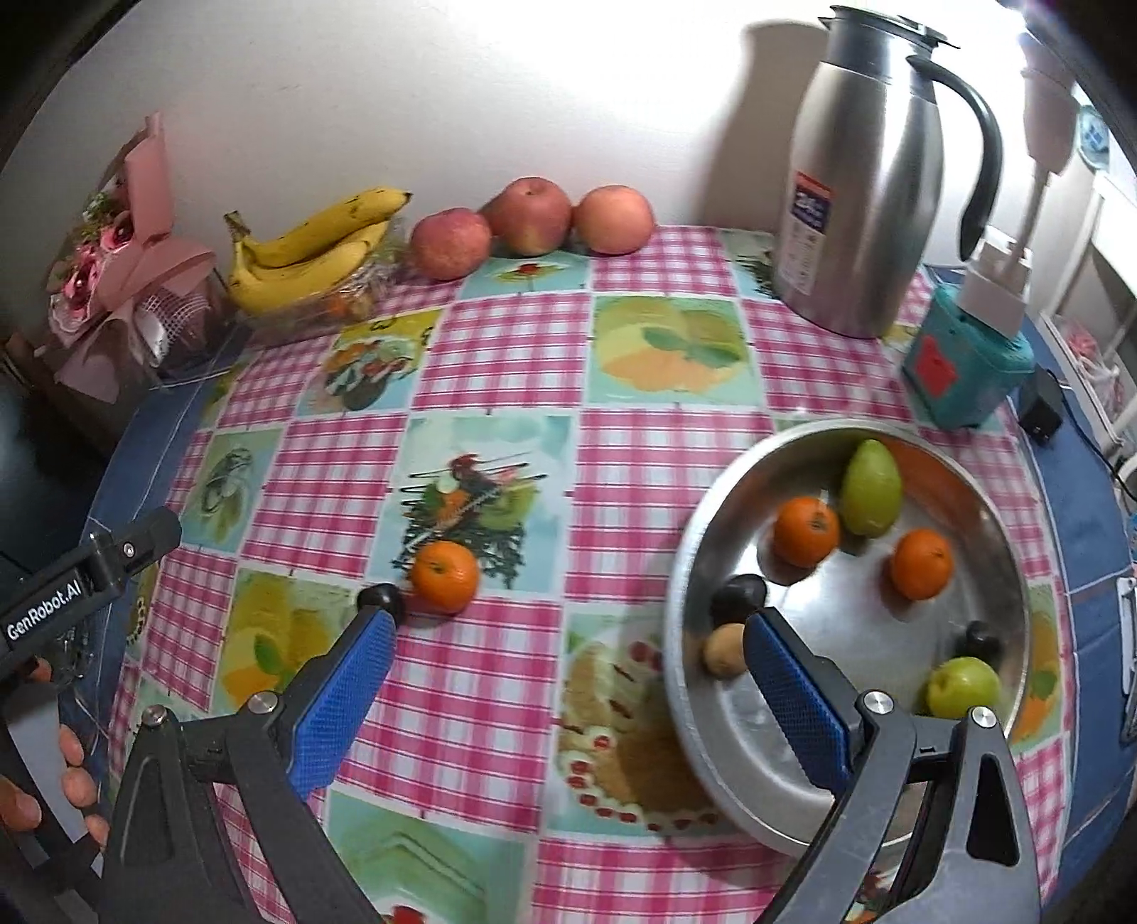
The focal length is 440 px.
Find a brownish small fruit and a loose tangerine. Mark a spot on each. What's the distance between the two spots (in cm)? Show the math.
Brownish small fruit: pixel (723, 649), depth ≈ 17.8 cm
Loose tangerine: pixel (445, 576), depth ≈ 20.7 cm
Difference across the image ≈ 13.4 cm
Depth difference = 20.7 - 17.8 = 2.9 cm
Straight-line distance = sqrt(difference across the image^2 + depth difference^2) = sqrt(13.4^2 + 2.9^2) = 13.7 cm
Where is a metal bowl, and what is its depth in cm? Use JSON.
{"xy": [711, 754], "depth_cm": 15.1}
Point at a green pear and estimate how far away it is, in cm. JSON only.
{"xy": [871, 485], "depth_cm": 19.0}
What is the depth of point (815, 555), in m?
0.191
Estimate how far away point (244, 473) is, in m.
0.301
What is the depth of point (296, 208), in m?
0.370
